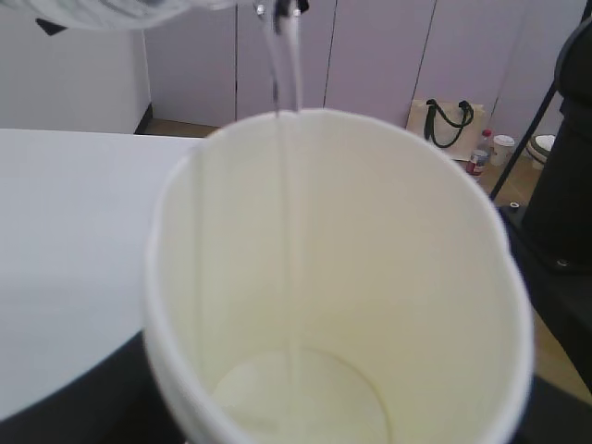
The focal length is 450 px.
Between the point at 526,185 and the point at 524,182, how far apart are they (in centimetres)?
2.7

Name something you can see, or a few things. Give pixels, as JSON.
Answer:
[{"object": "cup", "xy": [370, 277]}]

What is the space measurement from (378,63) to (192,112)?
85.6 cm

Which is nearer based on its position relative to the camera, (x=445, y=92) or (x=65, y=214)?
(x=65, y=214)

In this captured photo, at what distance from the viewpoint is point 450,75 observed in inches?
81.46

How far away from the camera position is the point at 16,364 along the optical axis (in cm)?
24.6

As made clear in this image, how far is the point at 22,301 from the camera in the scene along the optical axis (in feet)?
0.93

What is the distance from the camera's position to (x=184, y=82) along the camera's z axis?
6.546 ft

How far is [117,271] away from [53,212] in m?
0.09

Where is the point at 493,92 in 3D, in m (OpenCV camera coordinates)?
(0.916, -0.530, 2.130)

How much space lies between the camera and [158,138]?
488 mm

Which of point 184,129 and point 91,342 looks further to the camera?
point 184,129

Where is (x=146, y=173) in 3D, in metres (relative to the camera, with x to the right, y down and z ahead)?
(-0.139, -0.031, 0.423)

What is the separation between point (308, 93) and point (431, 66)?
0.56m

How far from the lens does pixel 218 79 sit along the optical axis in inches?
78.33

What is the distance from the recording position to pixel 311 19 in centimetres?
186.9

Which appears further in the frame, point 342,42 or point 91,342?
point 342,42

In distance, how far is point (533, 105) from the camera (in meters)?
2.17
